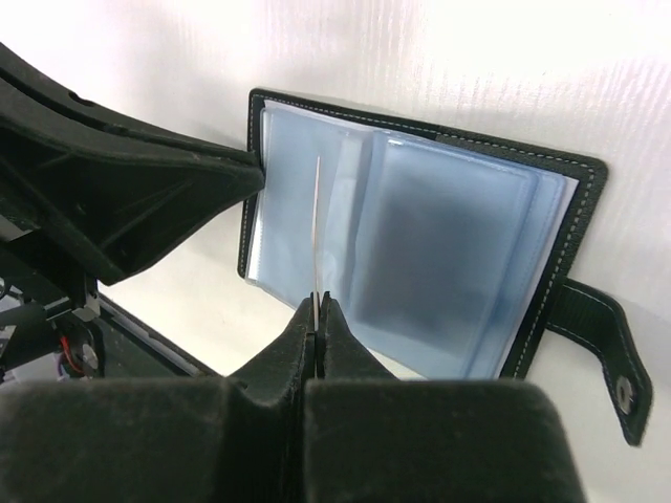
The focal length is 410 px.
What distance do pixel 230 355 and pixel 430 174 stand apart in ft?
0.64

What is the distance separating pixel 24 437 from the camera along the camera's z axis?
0.03 meters

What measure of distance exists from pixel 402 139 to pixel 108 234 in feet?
0.41

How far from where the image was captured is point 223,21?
0.20 m

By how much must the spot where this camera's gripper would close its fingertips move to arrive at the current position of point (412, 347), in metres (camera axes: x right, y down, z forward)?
(0.039, 0.022, 0.035)

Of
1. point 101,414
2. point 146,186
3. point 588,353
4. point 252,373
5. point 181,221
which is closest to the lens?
point 101,414

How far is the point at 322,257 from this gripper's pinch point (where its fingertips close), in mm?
54

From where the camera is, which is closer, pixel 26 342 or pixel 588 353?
pixel 588 353

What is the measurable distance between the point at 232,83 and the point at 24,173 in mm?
106

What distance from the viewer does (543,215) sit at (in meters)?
0.14

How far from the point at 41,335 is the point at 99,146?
394mm

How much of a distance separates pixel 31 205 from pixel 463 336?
0.553 ft

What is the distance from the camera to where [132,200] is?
171 mm

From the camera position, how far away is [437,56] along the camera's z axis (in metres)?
0.15

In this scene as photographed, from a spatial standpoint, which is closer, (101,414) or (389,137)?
(101,414)

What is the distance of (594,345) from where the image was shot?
13.7cm

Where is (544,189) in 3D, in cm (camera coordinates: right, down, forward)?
(6.9, -2.2, 13.7)

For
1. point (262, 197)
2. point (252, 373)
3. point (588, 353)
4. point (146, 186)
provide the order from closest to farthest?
point (252, 373)
point (588, 353)
point (146, 186)
point (262, 197)

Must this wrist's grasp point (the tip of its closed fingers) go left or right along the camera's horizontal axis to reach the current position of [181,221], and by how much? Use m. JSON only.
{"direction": "left", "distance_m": 0.066}

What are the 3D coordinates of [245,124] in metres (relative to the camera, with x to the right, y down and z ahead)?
(-0.047, -0.067, 0.211)

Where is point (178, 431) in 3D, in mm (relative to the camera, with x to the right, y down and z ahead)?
(-12, 14, 32)

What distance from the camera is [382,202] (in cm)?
17.2

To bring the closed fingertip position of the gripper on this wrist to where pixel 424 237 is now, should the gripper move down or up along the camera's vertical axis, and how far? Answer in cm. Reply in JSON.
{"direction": "up", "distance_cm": 2.6}

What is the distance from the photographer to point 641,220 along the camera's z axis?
12.4 cm

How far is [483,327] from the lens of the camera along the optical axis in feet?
0.53

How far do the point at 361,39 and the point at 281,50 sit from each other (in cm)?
4.3

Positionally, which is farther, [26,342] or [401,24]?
[26,342]
